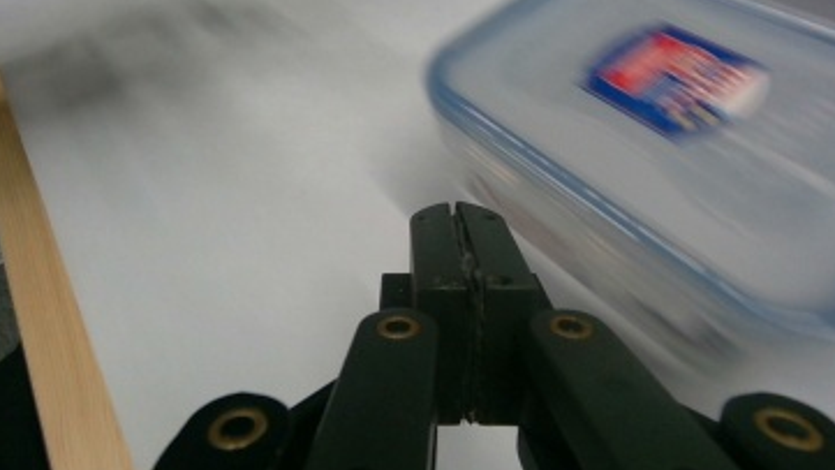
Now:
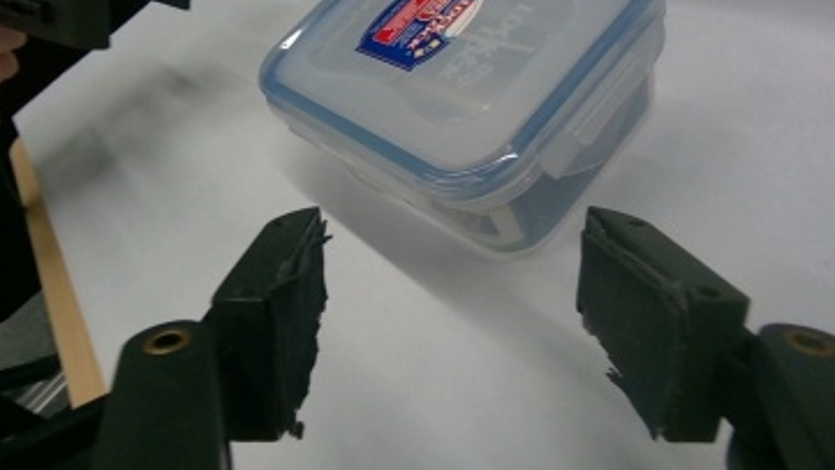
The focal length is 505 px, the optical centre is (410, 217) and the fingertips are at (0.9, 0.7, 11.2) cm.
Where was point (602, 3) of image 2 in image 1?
out of view
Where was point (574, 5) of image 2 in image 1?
out of view
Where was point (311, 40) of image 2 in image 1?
[497, 49]
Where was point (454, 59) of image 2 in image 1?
[743, 146]
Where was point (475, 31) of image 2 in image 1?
[766, 117]
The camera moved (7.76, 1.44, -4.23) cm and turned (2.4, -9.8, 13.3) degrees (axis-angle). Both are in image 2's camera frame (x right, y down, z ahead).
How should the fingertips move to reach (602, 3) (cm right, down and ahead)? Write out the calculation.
Match in image 1: out of view, so can't triangulate
Depth ≈ 13.3 cm
Right of the camera = (x − centre x) × depth / focal length = (602 − 410) × 13.3 / 505 = 5.1 cm
Down from the camera = (y − centre y) × depth / focal length = (3 − 217) × 13.3 / 505 = -5.6 cm
Offset = (right, down, depth) − fingertips = (5.1, -5.6, 13.3) − (0.9, 0.7, 11.2) = (4.2, -6.3, 2.1) cm
Between the fingers? no
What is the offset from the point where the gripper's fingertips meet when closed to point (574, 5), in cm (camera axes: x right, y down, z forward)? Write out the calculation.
Match in image 1: out of view, so can't triangulate
Depth ≈ 13.6 cm
Right of the camera = (x − centre x) × depth / focal length = (574 − 410) × 13.6 / 505 = 4.4 cm
Down from the camera = (y − centre y) × depth / focal length = (5 − 217) × 13.6 / 505 = -5.7 cm
Offset = (right, down, depth) − fingertips = (4.4, -5.7, 13.6) − (0.9, 0.7, 11.2) = (3.5, -6.4, 2.4) cm
Between the fingers? no
